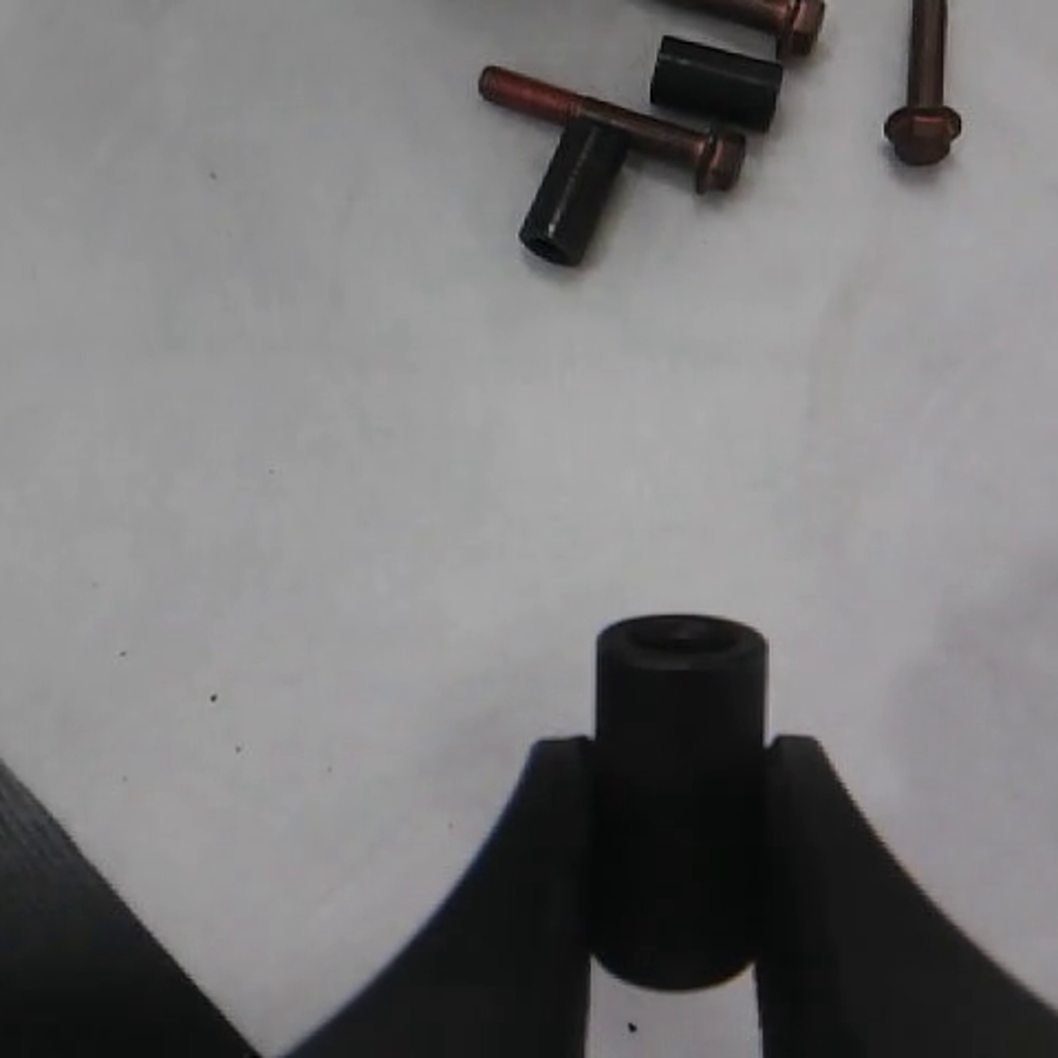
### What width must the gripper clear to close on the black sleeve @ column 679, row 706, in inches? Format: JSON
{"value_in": 0.7}

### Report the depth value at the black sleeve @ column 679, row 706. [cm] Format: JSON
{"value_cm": 10.4}

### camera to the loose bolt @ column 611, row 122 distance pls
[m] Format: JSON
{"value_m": 0.285}

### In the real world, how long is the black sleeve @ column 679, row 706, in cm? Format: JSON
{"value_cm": 3.7}

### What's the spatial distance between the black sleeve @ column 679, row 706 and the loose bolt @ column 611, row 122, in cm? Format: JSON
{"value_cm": 21.6}

